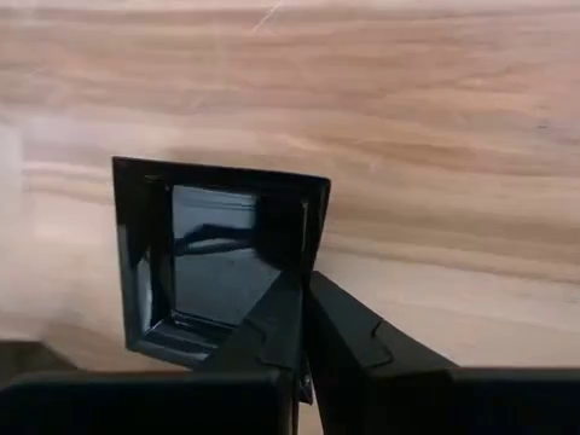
Q: Report the point-to-point distance between pixel (442, 322) and pixel (351, 76). (Unit: meters) A rough figure will do.
A: 0.07 metres.
Q: is pixel (341, 416) closer than 0.028 metres to the camera
Return a boolean.
A: False
Q: What is the direct line distance between pixel (477, 152) and pixel (341, 416) in meters? A rough figure will do.
A: 0.07 metres.
Q: At what distance from the camera does pixel (161, 158) appear in meters? A rough figure will do.
A: 0.12 metres.
